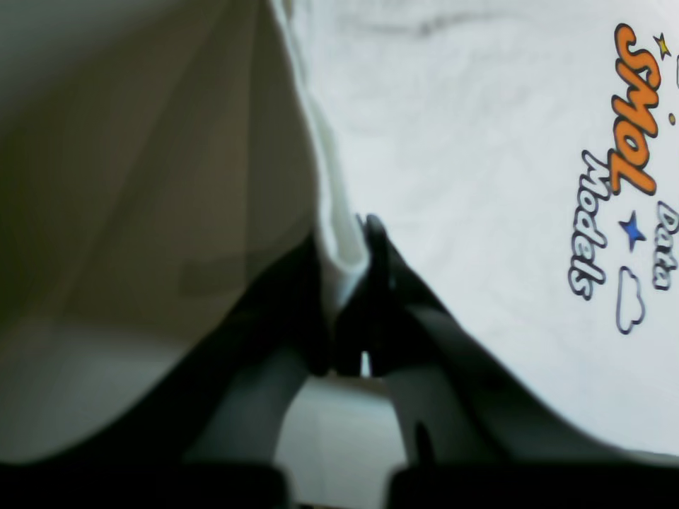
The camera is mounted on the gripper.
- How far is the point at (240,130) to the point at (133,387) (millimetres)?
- around 110 millimetres
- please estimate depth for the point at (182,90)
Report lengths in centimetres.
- around 15.7 centimetres
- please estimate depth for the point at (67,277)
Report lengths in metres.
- around 0.134 metres
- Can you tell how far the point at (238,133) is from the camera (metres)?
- around 0.166 metres
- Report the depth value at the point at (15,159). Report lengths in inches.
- around 5.2 inches
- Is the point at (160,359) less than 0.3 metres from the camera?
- yes
